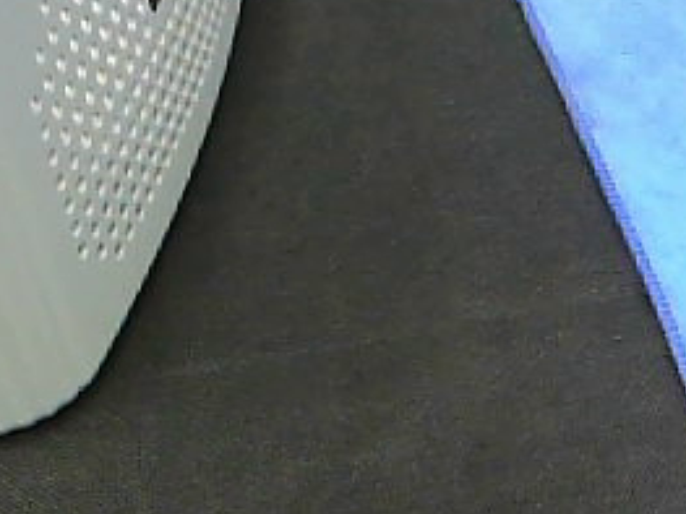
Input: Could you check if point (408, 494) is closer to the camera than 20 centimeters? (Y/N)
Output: N.
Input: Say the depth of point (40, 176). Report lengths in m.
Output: 0.405 meters.
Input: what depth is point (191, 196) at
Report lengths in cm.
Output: 54.0 centimeters.
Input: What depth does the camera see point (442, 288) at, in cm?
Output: 49.2 centimeters.
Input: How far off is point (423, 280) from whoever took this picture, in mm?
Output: 495 millimeters.
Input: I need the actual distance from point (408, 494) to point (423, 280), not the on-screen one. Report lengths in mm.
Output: 99 millimeters.
